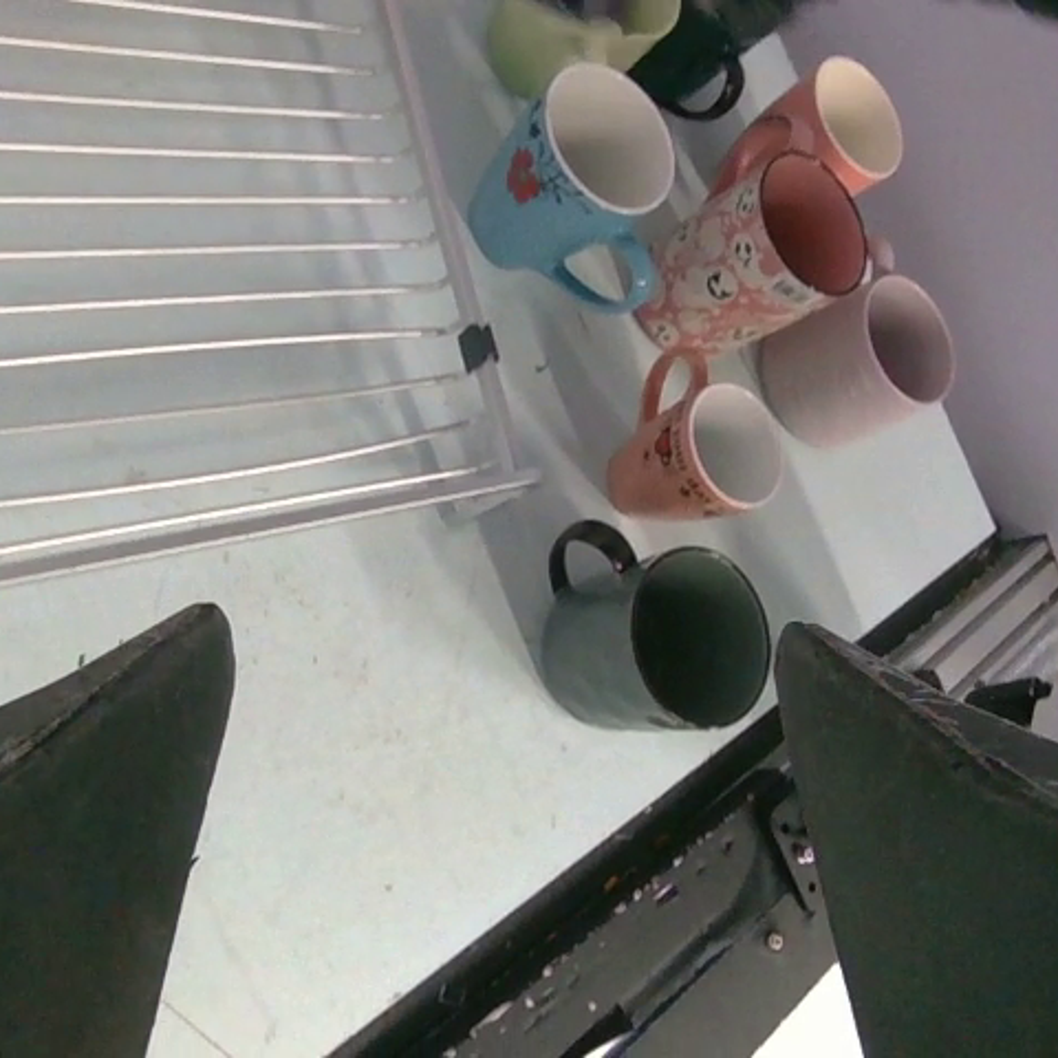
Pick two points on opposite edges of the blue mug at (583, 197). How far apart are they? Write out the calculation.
Real size ≈ 10.8 cm
Edge pixels: (550, 276), (633, 84)
Size in pixels = √((633 − 550)² + (276 − 84)²) = 209 px
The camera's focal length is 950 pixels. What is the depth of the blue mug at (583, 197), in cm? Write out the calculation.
Distance from the camera = focal length × real size ÷ size in pixels = 950 × 10.8 ÷ 209 = 49.1 cm
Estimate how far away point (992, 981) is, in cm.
8.3
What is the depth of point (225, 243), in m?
0.470
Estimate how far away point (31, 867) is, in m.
0.089
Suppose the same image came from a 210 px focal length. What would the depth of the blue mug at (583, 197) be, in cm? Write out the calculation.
Distance from the camera = focal length × real size ÷ size in pixels = 210 × 10.8 ÷ 209 = 10.9 cm
